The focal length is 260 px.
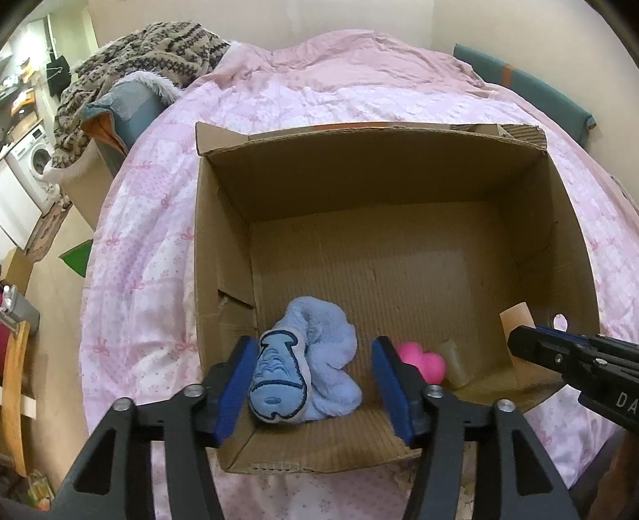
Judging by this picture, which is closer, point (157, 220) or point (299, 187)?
point (299, 187)

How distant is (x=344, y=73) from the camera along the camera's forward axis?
2.689ft

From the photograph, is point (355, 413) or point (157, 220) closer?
point (355, 413)

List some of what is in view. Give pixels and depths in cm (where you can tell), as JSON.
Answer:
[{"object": "patterned knit blanket", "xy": [149, 51]}, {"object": "wooden chair", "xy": [13, 364]}, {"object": "pink ball", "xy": [421, 360], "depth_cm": 16.1}, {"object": "open cardboard box", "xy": [370, 165], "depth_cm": 17.2}, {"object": "pink bedspread", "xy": [338, 85], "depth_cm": 71.8}, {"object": "washing machine", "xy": [33, 165]}]

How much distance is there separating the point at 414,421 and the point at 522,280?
23.3cm

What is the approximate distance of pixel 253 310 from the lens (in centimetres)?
20.1

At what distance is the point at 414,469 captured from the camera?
0.13 meters

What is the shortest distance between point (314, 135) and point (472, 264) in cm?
18.5

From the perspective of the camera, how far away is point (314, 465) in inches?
3.67

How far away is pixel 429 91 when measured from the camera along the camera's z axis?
2.383 ft

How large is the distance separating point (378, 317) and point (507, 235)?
17.5cm

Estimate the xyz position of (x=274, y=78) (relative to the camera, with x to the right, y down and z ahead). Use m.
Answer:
(-0.148, -0.626, 0.713)

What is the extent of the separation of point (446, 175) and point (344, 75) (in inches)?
34.88

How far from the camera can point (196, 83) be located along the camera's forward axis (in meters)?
0.51

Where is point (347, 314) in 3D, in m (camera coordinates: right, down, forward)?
(0.023, 0.044, 0.206)

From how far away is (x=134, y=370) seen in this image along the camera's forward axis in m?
0.19

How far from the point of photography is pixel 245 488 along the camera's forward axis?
0.13 meters
